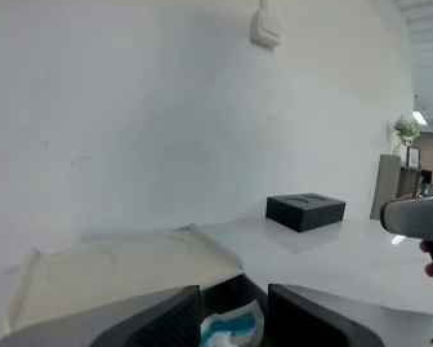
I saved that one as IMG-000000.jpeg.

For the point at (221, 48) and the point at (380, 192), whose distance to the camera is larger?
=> The point at (380, 192)
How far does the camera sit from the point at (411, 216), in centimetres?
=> 9.4 centimeters
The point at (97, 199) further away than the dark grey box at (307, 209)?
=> No
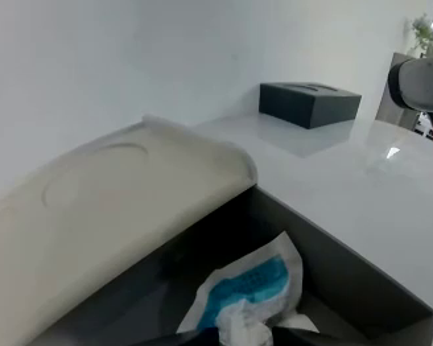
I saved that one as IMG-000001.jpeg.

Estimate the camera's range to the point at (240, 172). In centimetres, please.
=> 12.0 centimeters
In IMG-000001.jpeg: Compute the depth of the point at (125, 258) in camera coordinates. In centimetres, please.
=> 7.9 centimeters
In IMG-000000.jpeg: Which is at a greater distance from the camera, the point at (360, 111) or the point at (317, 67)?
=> The point at (360, 111)
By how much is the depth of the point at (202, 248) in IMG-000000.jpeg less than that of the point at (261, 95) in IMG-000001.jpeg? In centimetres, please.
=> 21.4 centimeters
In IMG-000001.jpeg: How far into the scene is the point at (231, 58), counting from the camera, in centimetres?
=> 40.6 centimeters
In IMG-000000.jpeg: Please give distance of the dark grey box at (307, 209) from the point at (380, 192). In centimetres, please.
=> 94.4 centimeters
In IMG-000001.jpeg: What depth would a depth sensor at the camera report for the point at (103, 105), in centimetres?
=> 31.5 centimeters
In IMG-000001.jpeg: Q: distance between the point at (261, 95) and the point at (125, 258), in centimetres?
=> 47.4 centimeters
